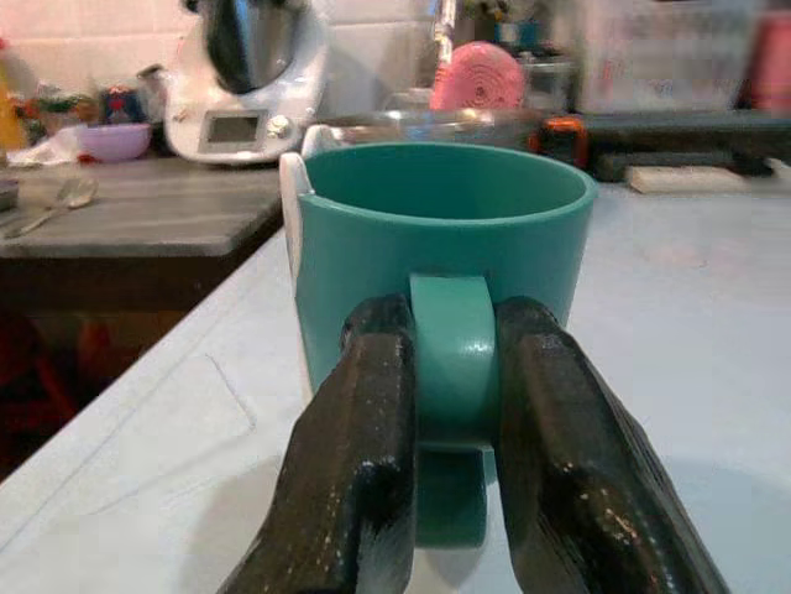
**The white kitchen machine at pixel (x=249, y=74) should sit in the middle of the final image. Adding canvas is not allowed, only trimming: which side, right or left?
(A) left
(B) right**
(B)

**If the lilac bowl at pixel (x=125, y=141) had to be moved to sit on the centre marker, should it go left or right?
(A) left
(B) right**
(B)

